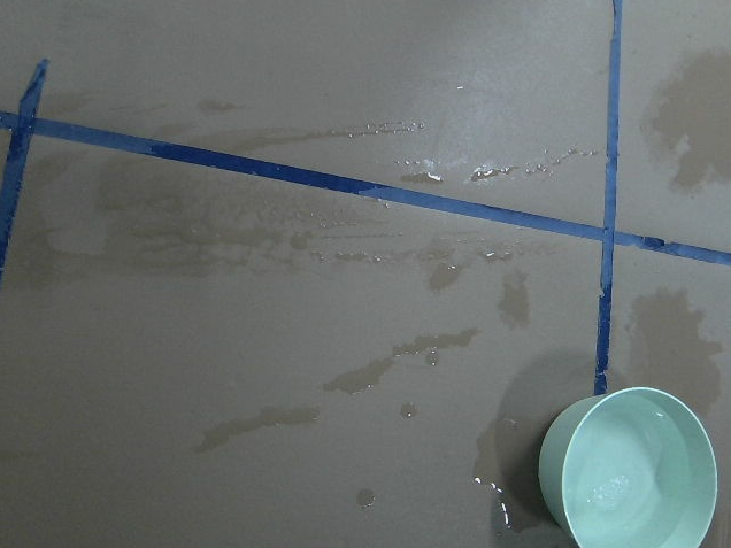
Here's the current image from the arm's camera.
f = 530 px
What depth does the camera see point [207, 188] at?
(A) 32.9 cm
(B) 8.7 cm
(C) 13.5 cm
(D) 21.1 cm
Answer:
A
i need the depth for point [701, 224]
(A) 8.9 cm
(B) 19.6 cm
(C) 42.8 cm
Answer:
C
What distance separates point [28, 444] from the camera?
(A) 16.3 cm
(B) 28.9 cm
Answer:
B
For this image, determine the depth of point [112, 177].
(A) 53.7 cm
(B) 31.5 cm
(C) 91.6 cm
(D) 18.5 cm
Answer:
B
